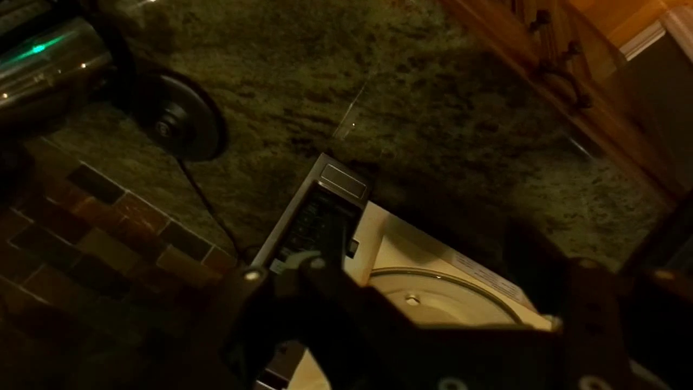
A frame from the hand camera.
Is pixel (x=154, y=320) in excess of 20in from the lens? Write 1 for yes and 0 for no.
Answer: 1
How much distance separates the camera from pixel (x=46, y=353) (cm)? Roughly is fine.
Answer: Around 62cm.
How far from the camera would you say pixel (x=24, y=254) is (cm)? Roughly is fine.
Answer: Around 67cm.
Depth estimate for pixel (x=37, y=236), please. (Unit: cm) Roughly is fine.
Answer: Around 70cm.
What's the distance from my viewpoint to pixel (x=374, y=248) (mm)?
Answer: Around 547mm.
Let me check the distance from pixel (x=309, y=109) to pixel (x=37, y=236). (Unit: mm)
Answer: Around 550mm.
